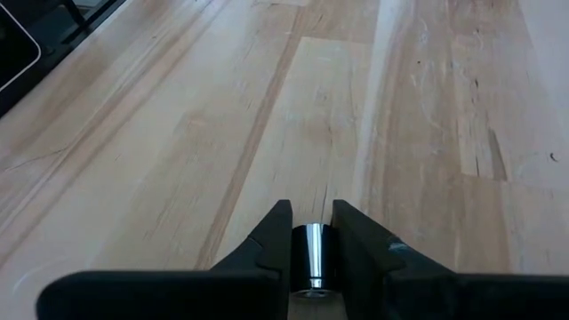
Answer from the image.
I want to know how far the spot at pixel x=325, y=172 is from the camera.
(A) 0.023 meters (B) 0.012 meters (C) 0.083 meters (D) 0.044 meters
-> (C) 0.083 meters
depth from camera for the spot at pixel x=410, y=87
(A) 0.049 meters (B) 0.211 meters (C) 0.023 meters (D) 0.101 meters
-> (D) 0.101 meters
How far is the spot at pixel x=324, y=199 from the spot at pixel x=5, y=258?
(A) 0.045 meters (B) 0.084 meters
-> (B) 0.084 meters
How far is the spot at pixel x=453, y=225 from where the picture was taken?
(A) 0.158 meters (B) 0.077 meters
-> (B) 0.077 meters
